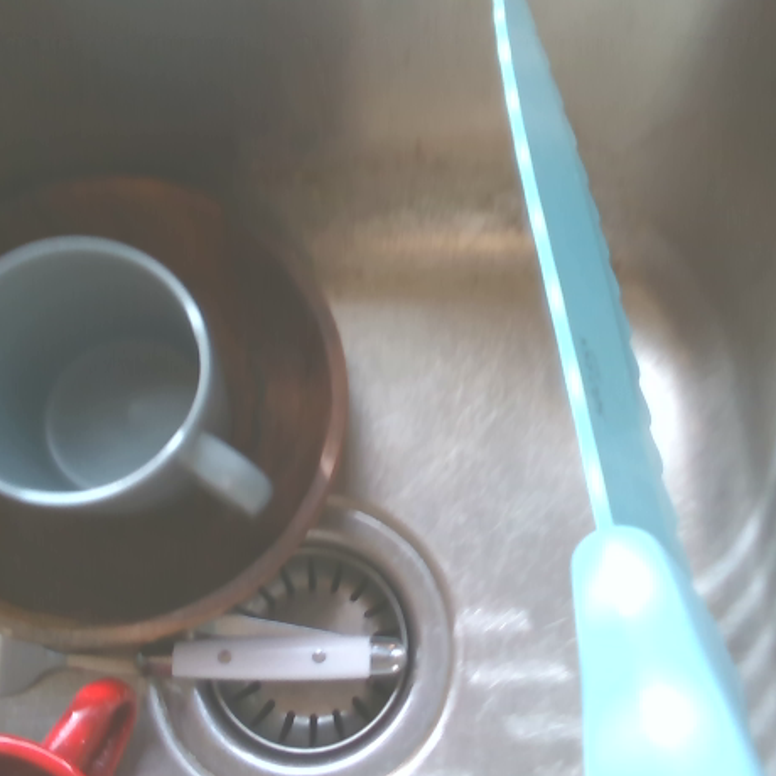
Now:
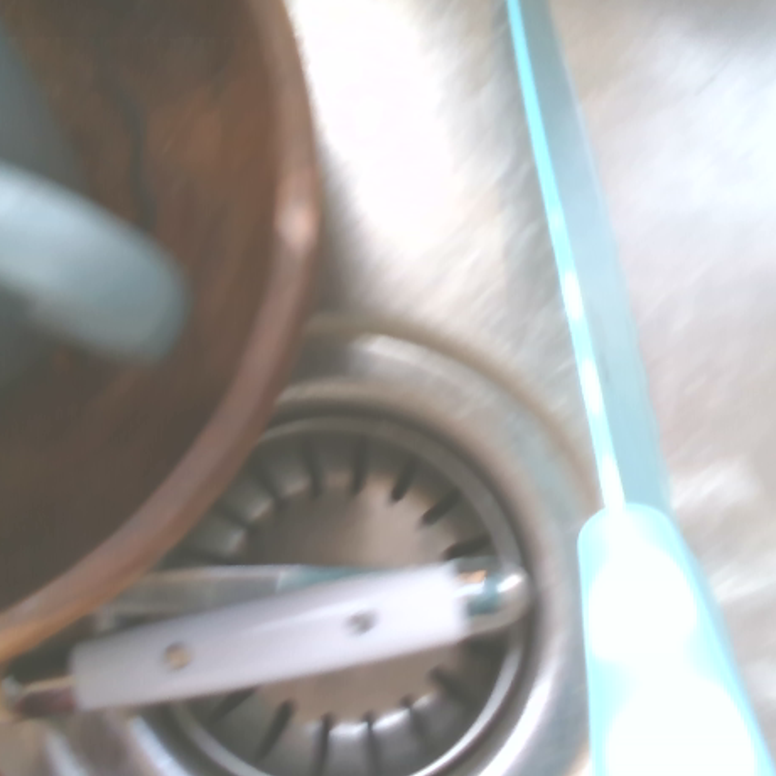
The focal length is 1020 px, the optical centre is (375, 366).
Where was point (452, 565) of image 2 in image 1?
[372, 638]
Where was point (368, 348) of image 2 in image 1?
[355, 516]
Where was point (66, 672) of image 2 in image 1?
[170, 654]
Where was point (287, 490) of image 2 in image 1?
[295, 583]
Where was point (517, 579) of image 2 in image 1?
[403, 651]
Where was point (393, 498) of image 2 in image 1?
[352, 599]
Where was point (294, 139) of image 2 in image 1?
[328, 424]
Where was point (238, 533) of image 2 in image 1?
[264, 602]
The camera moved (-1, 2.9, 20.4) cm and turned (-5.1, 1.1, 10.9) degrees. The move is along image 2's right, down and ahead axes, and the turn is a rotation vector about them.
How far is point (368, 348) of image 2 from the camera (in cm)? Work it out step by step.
In image 1: (355, 516)
Lens distortion: small
Without the rotation = (355, 516) rotated by (5.1, -1.1, -10.9) degrees = (356, 428)
Shift in y = 428 - 348 = 80 px
Pixels from centre = 428 - 366 = 62 px
Depth = (focal length * move down - pixels from centre * move ahead) / shift = (1020 * 2.9 - 62 * 20.4) / 80 = (2958 - 1264.8) / 80 = 1693.2 / 80 = 21.2 cm
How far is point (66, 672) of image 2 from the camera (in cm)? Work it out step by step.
In image 1: (170, 654)
Lens distortion: small
Without the rotation = (170, 654) rotated by (5.1, -1.1, -10.9) degrees = (203, 594)
Shift in x = 203 - 66 = 137 px
Pixels from centre = 203 - 375 = -172 px
Depth = (focal length * move right - pixels from centre * move ahead) / shift = (1020 * (-1) - (-172) * 20.4) / 137 = (-1020 - (-3508.8)) / 137 = 2488.8 / 137 = 18.2 cm
